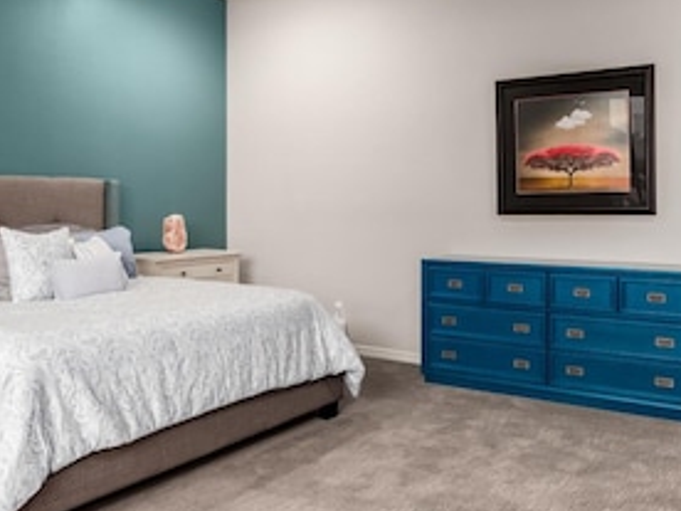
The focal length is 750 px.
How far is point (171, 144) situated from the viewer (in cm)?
580

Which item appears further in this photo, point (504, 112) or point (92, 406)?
point (504, 112)

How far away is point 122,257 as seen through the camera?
448 centimetres

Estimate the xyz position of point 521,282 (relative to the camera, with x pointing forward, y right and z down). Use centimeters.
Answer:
(449, 107, 15)

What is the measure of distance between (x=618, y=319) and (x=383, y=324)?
189 cm

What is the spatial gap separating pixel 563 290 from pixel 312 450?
5.72 feet

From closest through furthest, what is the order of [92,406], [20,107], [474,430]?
[92,406] < [474,430] < [20,107]

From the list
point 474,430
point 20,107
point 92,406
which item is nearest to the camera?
point 92,406

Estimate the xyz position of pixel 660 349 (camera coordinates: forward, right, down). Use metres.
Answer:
(4.09, 1.71, 0.49)

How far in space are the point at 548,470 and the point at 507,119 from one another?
7.82ft

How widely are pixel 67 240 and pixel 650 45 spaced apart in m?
3.56

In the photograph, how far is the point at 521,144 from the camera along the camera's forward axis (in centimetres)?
487

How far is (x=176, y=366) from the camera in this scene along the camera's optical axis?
3122 millimetres

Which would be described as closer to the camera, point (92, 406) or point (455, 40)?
point (92, 406)

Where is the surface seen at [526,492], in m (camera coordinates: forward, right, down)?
(3.14, 0.75, 0.94)

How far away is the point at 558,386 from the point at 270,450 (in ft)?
5.86

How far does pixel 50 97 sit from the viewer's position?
4872 millimetres

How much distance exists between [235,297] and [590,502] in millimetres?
1808

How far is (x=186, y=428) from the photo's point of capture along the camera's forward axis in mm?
3218

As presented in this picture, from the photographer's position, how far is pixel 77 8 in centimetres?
499

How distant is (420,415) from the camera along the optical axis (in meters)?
4.18

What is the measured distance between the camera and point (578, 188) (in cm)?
469

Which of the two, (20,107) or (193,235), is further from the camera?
(193,235)
